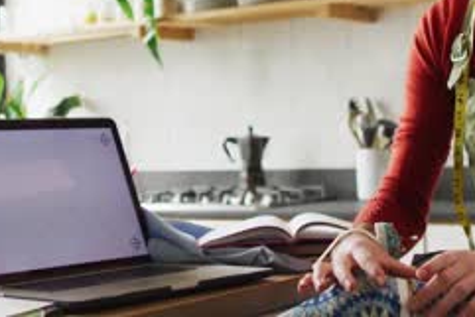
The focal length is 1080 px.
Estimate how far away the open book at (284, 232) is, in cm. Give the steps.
Endpoints: (202, 236), (351, 226)
Actual span ≈ 21.6 cm
Span in pixels = sqrt((351 - 202)^2 + (236 - 226)^2) = 149 px
Depth = focal length * actual span / span in pixels = 1080 * 21.6 / 149 = 156.6 cm
